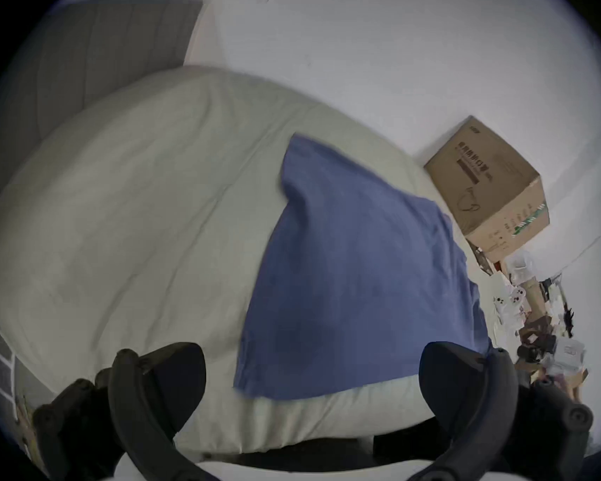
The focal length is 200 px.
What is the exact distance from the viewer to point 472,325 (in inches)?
14.11

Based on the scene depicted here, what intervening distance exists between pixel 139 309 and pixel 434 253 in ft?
1.938

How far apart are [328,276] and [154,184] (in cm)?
27.6

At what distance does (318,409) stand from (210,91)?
0.755 metres

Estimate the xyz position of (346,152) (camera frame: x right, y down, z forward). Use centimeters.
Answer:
(13.0, -26.0, 54.1)

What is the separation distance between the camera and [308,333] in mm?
208

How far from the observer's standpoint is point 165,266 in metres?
0.184

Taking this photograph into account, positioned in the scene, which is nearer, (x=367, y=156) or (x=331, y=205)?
(x=331, y=205)

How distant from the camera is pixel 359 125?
83.7cm

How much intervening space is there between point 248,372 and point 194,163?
11.83 inches

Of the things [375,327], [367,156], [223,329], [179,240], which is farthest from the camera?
[367,156]

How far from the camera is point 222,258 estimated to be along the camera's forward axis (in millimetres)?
218

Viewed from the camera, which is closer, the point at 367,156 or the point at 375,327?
the point at 375,327

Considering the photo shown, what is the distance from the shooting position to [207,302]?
18.5 cm

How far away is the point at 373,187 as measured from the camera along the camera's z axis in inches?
18.96

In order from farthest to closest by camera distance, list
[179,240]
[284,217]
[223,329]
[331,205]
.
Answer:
[331,205] → [284,217] → [179,240] → [223,329]

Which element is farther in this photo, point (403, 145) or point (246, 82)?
point (403, 145)

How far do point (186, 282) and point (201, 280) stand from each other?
0.66 inches

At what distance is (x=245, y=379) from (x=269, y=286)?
10.5 cm

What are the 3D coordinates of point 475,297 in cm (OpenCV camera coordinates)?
(53.8, 17.0, 44.0)

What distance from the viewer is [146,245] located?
0.185m

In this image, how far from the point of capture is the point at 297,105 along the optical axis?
0.631 m

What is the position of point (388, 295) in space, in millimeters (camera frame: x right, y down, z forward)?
(141, 87, 290)
